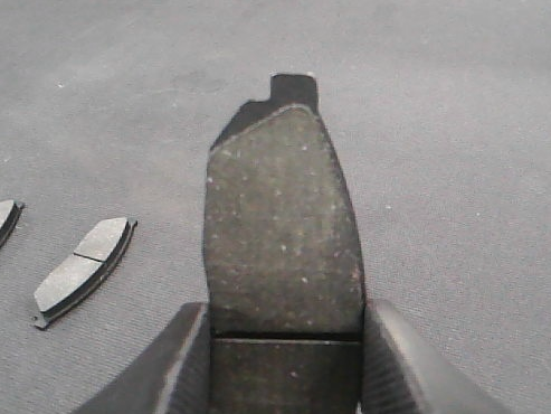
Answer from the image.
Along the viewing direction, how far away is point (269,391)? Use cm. 12.1
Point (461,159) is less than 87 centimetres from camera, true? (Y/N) Y
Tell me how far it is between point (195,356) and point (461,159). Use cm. 44.6
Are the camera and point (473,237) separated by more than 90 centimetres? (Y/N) N
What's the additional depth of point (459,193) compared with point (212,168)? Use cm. 35.3
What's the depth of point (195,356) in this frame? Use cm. 10.6
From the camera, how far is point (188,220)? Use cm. 48.2
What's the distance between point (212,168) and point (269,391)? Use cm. 5.0
